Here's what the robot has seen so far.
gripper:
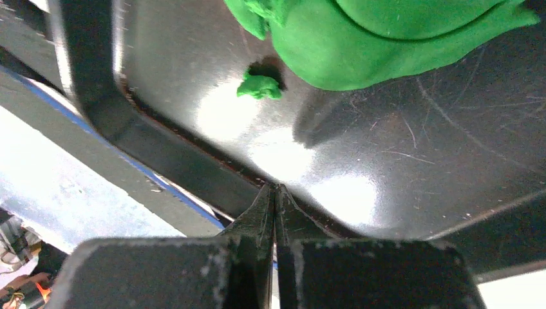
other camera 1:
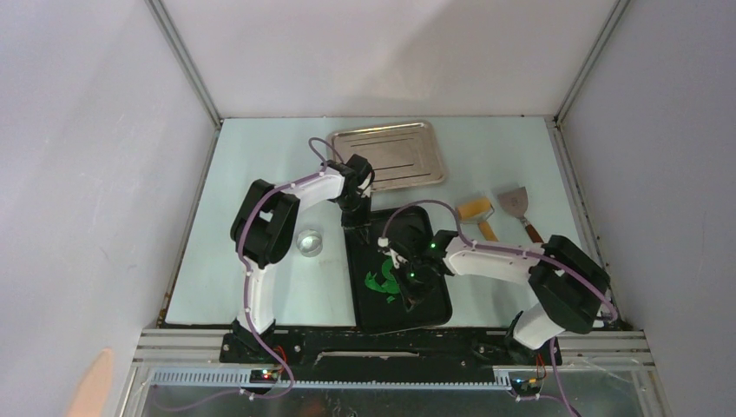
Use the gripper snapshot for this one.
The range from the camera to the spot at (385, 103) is 4.7 inches.
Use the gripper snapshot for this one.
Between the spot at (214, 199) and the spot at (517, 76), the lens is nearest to the spot at (517, 76).
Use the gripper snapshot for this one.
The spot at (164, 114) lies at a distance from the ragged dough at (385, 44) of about 5.4 inches.
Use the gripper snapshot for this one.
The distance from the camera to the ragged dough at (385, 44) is 3.9 inches.
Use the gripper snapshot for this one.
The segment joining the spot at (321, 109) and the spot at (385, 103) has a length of 1.1 inches.
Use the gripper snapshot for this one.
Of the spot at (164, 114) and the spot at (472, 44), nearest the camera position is the spot at (472, 44).
